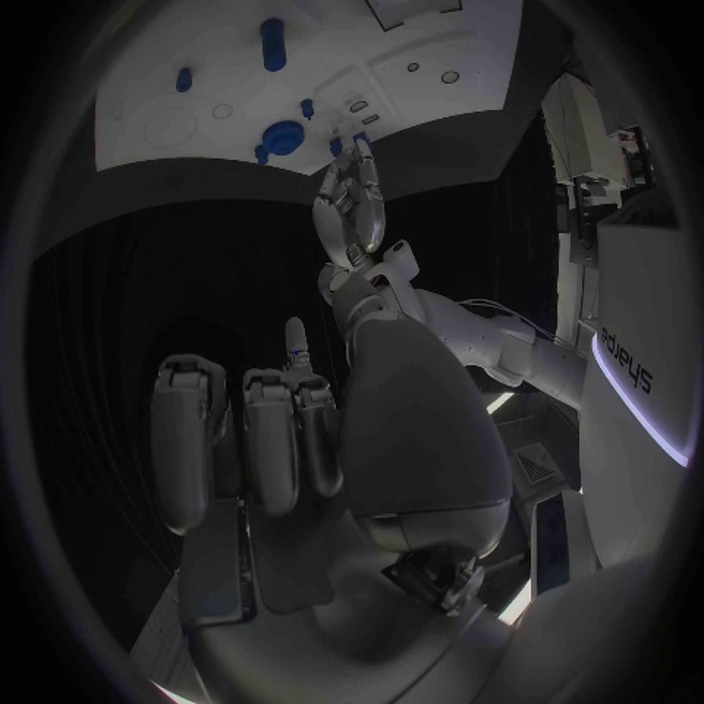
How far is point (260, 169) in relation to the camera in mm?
287

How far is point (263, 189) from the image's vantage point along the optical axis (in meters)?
0.375

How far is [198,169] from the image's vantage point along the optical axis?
0.204 metres

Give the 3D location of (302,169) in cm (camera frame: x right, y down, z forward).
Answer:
(-9.2, -30.3, 33.7)

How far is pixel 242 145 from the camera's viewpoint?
0.664 ft

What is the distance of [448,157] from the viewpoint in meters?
0.351

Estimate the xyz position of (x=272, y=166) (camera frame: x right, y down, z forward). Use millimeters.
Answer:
(-141, -278, 292)

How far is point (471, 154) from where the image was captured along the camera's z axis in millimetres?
322

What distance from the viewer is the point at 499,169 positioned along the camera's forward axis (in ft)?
1.218

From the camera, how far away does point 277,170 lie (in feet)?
1.039

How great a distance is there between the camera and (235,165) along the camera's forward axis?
242 mm

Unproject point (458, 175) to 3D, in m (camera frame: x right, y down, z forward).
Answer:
(0.341, -0.434, 0.456)
